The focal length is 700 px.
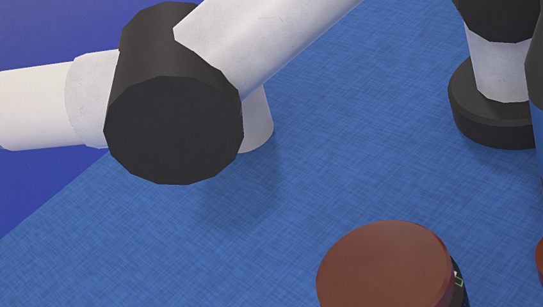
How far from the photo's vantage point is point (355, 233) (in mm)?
386

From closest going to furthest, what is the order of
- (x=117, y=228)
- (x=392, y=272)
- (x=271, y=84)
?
(x=392, y=272) → (x=117, y=228) → (x=271, y=84)

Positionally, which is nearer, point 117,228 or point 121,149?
point 121,149

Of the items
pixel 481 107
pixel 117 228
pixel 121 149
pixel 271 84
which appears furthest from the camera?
pixel 271 84

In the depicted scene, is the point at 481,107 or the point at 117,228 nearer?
the point at 481,107

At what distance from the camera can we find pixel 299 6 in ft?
1.498

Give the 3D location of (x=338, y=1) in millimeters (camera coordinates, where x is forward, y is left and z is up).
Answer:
(463, -44, 101)

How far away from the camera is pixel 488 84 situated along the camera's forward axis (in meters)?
0.592

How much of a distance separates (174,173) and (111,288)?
0.208 meters

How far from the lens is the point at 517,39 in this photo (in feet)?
1.736

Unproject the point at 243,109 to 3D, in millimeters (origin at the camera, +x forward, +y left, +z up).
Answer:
(685, 27, 44)

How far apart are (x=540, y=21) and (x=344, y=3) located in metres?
0.124

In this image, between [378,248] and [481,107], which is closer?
[378,248]

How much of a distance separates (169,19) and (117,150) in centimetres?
10.1

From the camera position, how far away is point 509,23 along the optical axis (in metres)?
0.520

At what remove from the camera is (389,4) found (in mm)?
838

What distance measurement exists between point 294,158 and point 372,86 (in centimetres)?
12.0

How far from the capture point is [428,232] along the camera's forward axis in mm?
369

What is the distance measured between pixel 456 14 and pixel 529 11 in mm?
265

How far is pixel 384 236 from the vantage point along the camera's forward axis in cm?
37.8

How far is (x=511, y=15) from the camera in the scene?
0.515m

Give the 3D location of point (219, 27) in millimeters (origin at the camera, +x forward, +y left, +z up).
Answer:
(463, 34, 83)

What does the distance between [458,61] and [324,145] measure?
0.165m
